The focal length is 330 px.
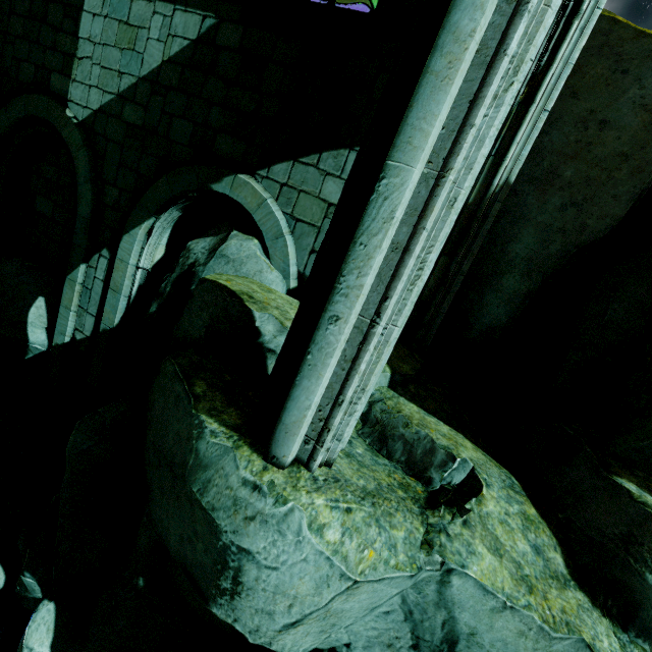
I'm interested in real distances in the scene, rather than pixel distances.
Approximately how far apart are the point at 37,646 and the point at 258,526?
711cm

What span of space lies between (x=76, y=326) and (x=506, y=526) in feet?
28.4

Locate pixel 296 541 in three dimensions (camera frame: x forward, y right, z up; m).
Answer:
(1.96, -0.17, -1.30)

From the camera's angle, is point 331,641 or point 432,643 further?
point 331,641

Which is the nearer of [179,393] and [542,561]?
[542,561]

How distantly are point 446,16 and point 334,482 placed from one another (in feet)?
8.99

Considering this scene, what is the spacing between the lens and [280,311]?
3.94m

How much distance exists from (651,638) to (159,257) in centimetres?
793

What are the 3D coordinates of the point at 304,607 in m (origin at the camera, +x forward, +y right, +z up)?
(1.99, -0.13, -1.72)

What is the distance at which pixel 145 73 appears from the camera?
5973 millimetres

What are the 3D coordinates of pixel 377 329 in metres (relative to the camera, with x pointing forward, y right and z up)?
(1.98, 0.31, -0.02)

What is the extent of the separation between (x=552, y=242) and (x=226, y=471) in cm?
497

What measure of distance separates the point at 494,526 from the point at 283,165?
17.5 feet

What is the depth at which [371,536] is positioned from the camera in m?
2.06

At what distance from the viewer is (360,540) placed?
2.02 meters

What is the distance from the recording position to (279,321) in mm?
3734

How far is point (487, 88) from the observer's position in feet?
5.42

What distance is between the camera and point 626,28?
467 cm

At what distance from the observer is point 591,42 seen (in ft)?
15.7

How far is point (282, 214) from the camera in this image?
5348mm

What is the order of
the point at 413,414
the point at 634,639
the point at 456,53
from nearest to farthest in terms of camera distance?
the point at 456,53, the point at 634,639, the point at 413,414

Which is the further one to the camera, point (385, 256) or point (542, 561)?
point (542, 561)

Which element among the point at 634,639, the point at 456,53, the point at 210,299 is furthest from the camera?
the point at 210,299
